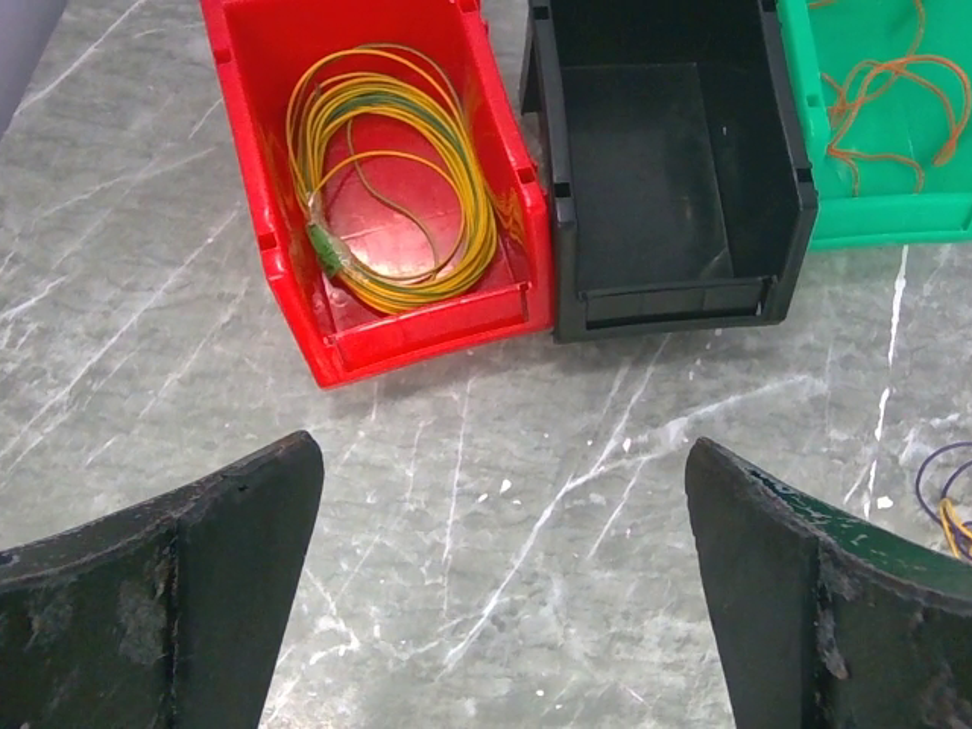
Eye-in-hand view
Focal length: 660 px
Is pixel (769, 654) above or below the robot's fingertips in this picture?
below
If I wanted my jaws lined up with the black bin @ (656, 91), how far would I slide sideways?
right 7.9cm
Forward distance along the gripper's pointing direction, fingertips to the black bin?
roughly 29.1cm
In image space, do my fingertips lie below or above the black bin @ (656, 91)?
below
